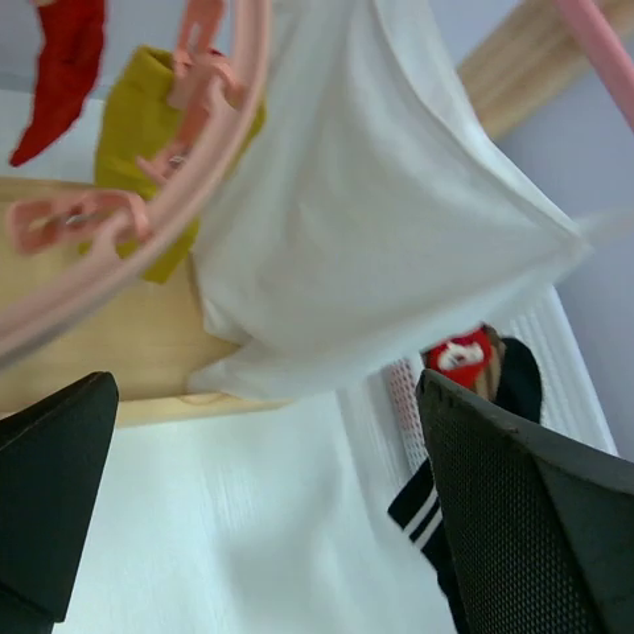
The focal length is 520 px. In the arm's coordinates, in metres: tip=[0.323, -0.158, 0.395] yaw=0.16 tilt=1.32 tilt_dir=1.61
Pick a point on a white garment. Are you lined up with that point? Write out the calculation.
White garment: pixel (383, 225)
Spot straight below the gripper: (94, 494)
Offset right in the picture ≈ 0.122 m
Offset up in the picture ≈ 0.142 m
Picture right, in the arm's axes = (cos(yaw), sin(yaw)) = (cos(0.16), sin(0.16)) = (0.987, 0.159)
Picture up, in the arm's axes = (-sin(yaw), cos(yaw)) = (-0.159, 0.987)
Move = offset right × picture right + offset up × picture up = 0.122 × (0.987, 0.159) + 0.142 × (-0.159, 0.987) = (0.098, 0.160) m
Target = tip + move = (0.323, -0.158) + (0.098, 0.160) = (0.421, 0.002) m
Length of the move = √(0.098² + 0.160²) = 0.188 m
Lined up (within 0.02 m)? 0.188 ≥ 0.02, so no
